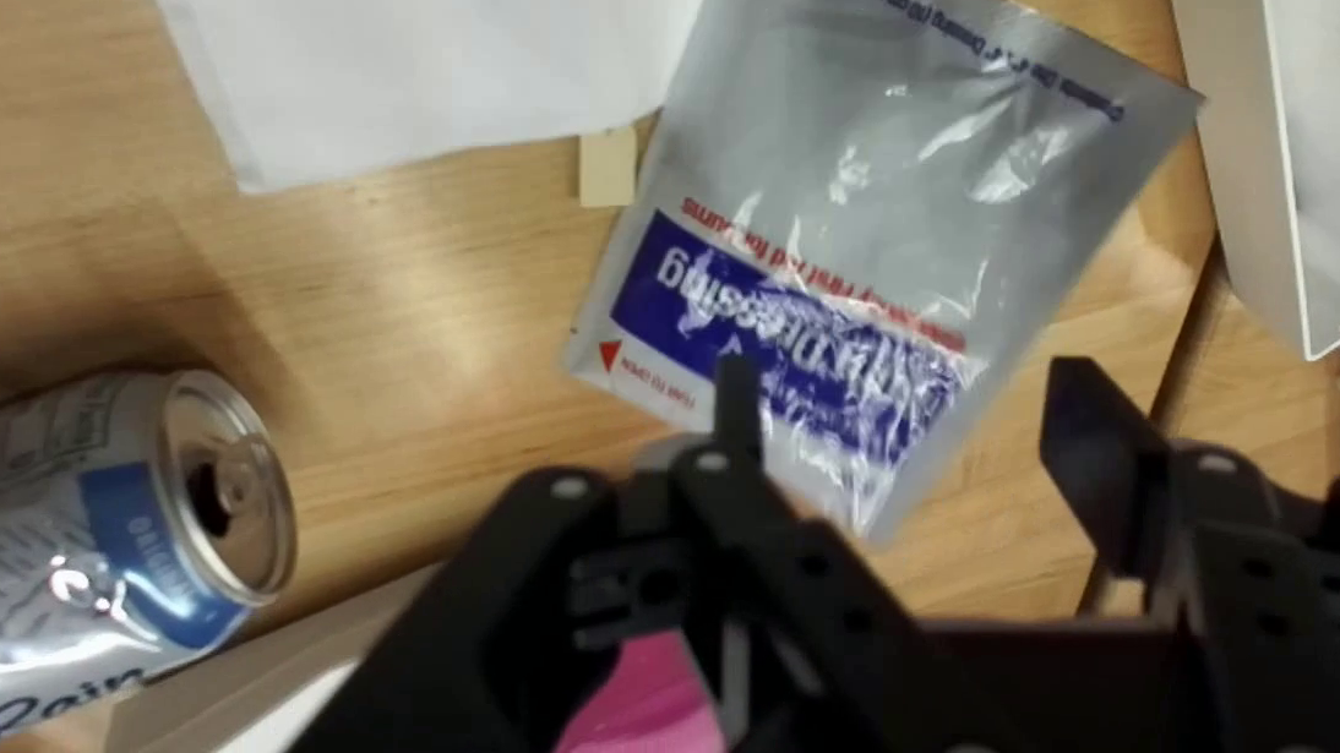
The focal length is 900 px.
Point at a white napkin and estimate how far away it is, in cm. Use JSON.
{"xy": [415, 6], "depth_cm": 18.7}
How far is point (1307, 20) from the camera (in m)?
0.25
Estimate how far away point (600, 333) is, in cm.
24.9
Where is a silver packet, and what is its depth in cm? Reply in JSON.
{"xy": [870, 178], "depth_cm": 24.2}
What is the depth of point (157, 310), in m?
0.21
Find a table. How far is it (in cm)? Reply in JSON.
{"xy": [343, 289], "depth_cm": 22.1}
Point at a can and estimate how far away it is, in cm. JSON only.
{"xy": [72, 545], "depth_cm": 17.1}
